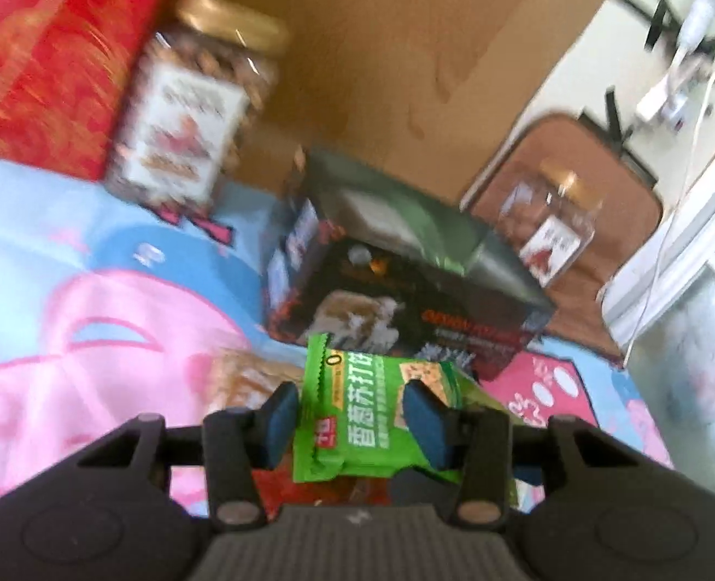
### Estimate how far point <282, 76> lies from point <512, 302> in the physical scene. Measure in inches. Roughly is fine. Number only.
12

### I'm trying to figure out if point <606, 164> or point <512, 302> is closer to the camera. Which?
point <512, 302>

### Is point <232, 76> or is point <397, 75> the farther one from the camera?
point <397, 75>

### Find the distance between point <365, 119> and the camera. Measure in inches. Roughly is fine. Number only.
16

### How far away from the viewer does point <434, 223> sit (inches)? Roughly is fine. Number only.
13

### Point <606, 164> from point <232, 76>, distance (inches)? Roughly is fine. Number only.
19

